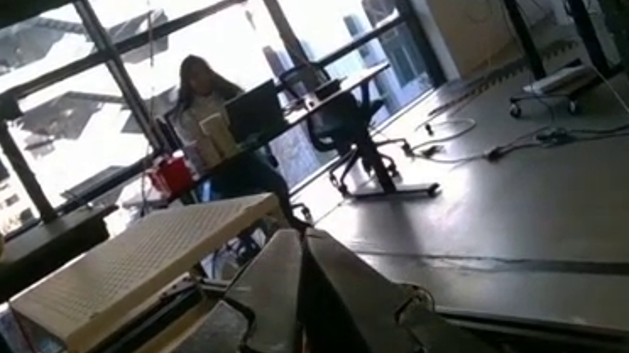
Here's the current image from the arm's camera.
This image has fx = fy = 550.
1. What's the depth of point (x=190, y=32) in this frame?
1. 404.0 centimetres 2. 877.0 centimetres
1. 404.0 centimetres
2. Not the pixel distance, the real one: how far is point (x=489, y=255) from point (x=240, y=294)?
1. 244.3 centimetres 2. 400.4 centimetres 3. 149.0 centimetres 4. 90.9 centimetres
1. 244.3 centimetres
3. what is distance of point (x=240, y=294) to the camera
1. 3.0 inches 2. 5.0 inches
1. 3.0 inches
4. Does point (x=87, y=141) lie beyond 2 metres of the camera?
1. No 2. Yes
2. Yes
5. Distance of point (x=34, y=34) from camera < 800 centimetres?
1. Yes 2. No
1. Yes
